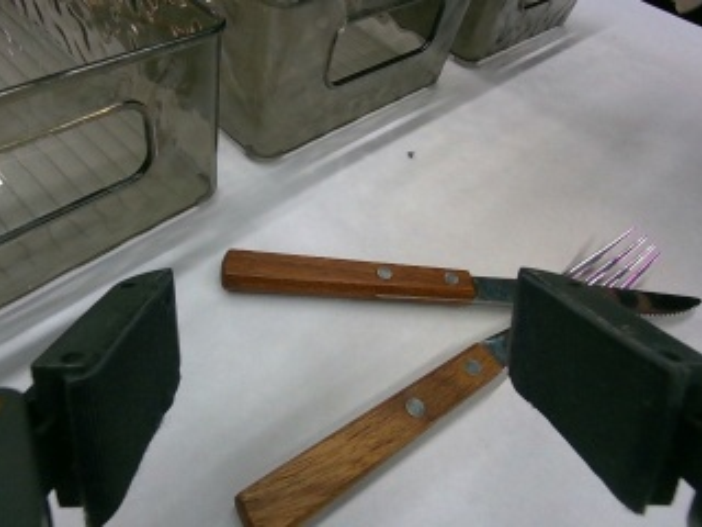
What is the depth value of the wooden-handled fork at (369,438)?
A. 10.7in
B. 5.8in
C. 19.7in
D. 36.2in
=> B. 5.8in
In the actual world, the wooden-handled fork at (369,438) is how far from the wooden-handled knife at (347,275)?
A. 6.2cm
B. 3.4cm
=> A. 6.2cm
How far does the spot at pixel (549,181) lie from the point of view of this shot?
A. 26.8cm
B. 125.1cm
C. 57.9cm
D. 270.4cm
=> A. 26.8cm
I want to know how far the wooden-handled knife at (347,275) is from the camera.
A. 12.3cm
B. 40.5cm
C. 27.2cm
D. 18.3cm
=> D. 18.3cm
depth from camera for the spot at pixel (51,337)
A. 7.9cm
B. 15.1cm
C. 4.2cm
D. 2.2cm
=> B. 15.1cm
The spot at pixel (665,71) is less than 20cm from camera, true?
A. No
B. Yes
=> A. No
